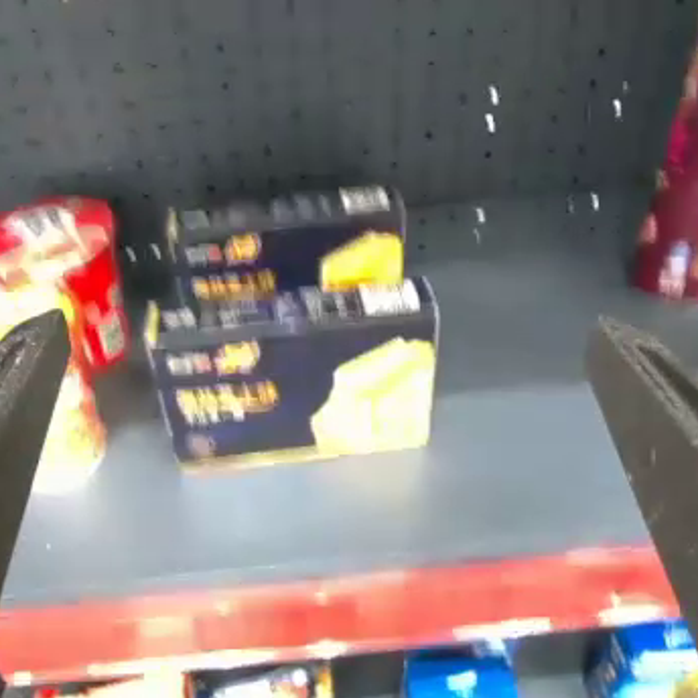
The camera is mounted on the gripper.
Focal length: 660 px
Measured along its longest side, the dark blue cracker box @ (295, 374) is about 154 millimeters.
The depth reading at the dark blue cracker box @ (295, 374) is 366 millimeters.
